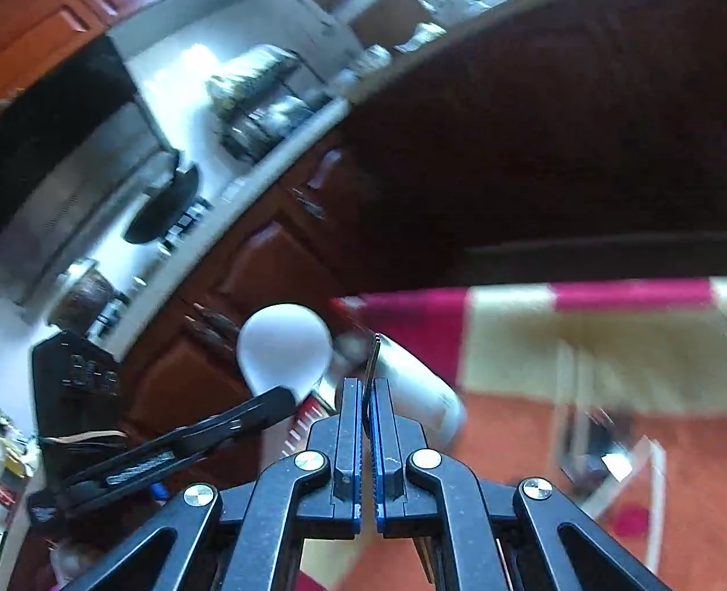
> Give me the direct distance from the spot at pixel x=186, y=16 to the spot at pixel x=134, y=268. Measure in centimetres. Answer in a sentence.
A string stretched from the spot at pixel x=186, y=16 to the spot at pixel x=134, y=268 would measure 120.2 cm.
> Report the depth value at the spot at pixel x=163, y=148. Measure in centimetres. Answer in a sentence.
In camera coordinates, the spot at pixel x=163, y=148 has a depth of 112.3 cm.
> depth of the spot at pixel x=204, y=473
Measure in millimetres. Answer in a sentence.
The spot at pixel x=204, y=473 is at a depth of 779 mm.
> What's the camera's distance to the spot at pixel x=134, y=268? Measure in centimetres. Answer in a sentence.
The camera sees the spot at pixel x=134, y=268 at a depth of 112.2 cm.
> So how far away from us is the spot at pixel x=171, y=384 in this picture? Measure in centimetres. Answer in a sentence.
The distance between the lens and the spot at pixel x=171, y=384 is 74.4 cm.
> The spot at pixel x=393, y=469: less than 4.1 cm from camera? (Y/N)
N
